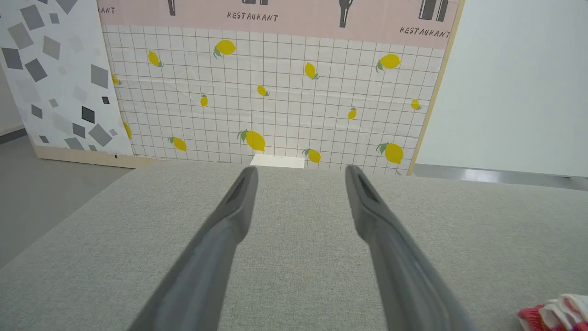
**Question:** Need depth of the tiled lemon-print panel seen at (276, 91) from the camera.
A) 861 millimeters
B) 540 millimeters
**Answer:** A)

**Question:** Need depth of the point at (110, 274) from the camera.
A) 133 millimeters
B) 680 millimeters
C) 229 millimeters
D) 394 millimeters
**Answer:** C)

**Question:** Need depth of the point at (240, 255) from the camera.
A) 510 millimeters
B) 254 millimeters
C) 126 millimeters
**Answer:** B)

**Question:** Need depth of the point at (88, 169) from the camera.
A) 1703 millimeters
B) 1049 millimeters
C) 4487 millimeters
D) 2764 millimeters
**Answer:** B)

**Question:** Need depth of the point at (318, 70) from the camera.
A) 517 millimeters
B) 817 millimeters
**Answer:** B)

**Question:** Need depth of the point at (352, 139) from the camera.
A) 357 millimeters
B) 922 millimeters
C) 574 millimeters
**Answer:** B)

